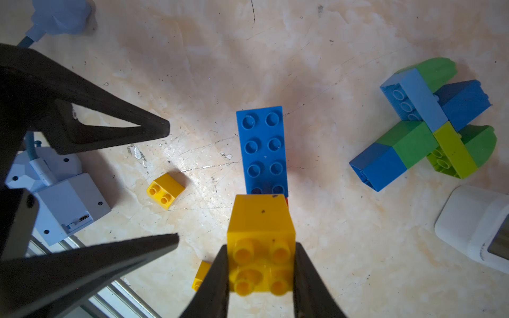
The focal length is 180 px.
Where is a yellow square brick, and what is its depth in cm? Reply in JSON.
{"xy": [260, 217], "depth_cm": 9.0}
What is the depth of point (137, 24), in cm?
20.2
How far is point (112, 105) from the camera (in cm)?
11.2
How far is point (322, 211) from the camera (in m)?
0.240
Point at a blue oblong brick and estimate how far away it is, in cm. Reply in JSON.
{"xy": [262, 149], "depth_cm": 12.7}
